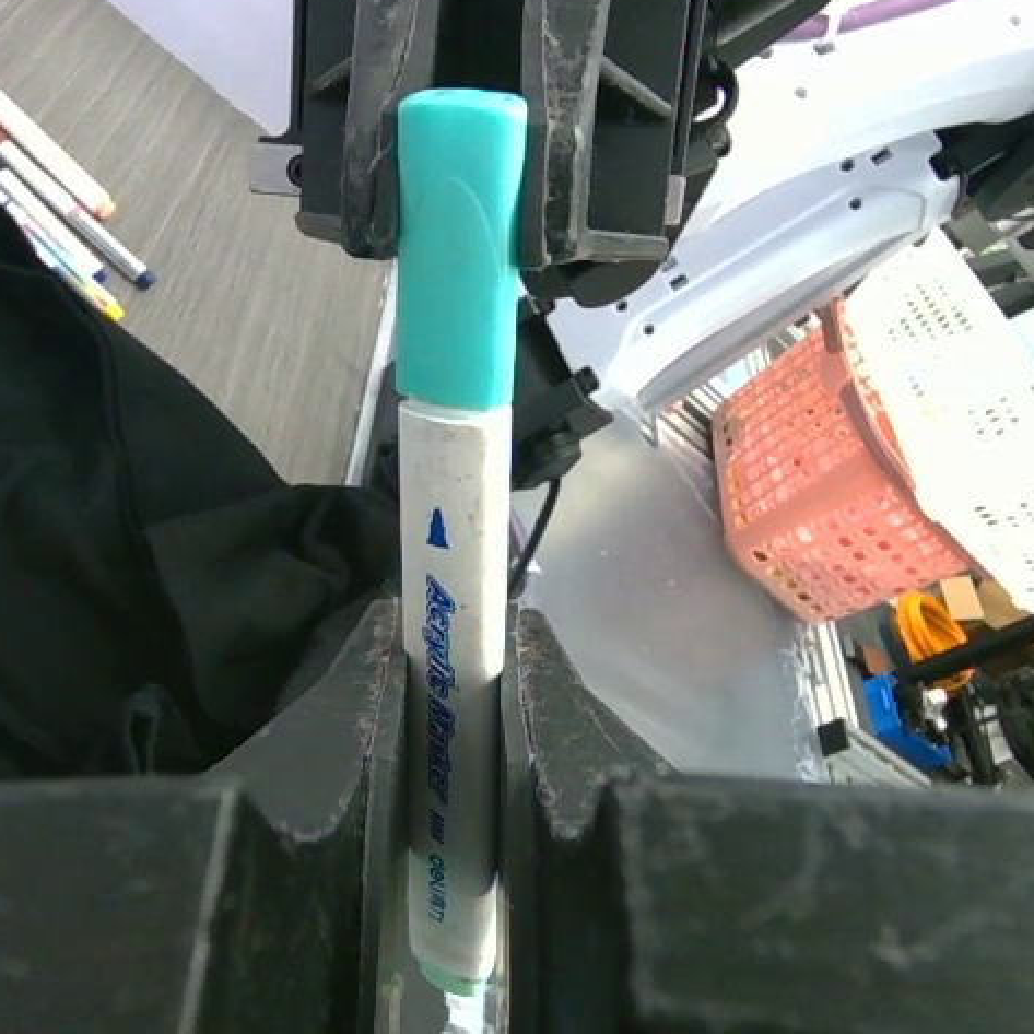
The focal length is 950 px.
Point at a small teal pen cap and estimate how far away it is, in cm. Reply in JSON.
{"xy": [457, 125], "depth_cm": 8.5}
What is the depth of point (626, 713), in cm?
63.6
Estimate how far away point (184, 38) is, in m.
0.664
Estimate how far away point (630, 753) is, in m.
0.087
